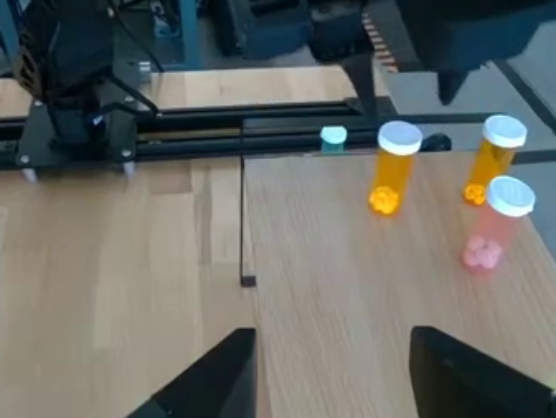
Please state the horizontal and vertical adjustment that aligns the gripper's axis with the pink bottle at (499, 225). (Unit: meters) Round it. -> right 0.11 meters, down 0.03 meters
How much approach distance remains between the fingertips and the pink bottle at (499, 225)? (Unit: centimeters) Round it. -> 19 centimeters
